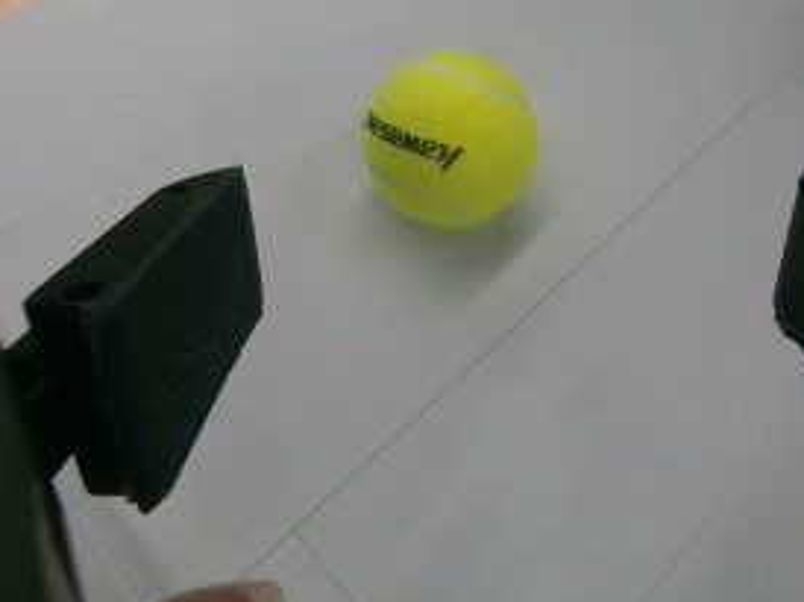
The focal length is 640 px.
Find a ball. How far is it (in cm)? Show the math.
Location: (447, 136)
Edge pixels: (362, 139), (538, 139)
Apparent span = 538 - 362 = 176 px
Physical span ≈ 6.3 cm
Depth = focal length * physical span / apparent span = 640 * 6.3 / 176 = 22.9 cm
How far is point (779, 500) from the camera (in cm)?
21.4
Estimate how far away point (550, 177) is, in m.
0.279
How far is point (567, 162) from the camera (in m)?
0.284
